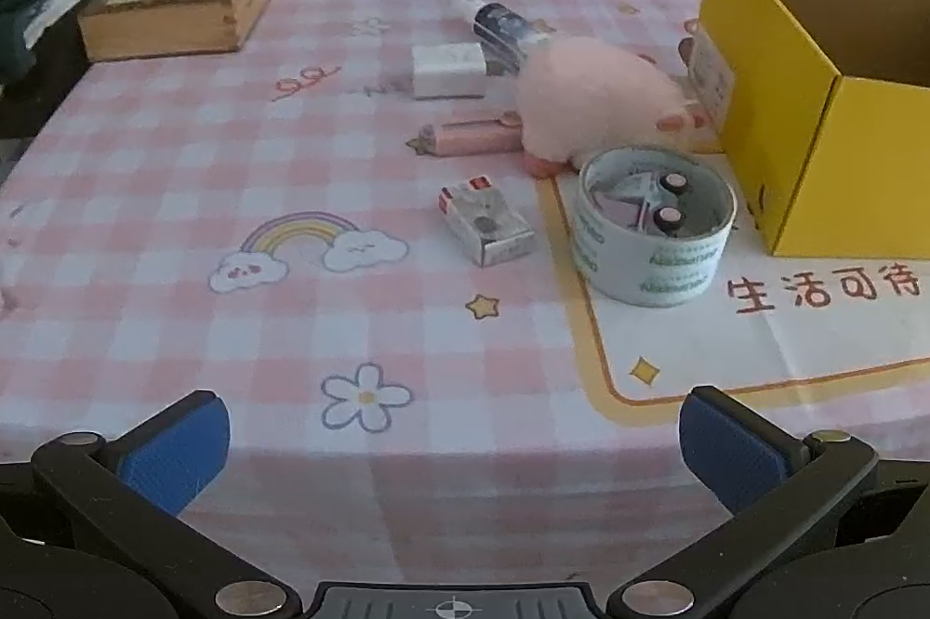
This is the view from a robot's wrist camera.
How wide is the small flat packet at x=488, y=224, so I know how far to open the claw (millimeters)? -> Approx. 35 millimeters.
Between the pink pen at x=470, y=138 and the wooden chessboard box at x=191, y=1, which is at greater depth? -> The wooden chessboard box.
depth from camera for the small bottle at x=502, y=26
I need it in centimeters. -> Approx. 53.2 centimeters.
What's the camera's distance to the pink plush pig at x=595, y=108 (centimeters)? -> Approx. 39.6 centimeters.
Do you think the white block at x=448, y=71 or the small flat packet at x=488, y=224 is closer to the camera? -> The small flat packet.
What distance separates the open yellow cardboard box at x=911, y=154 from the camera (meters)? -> Approx. 0.321 meters.
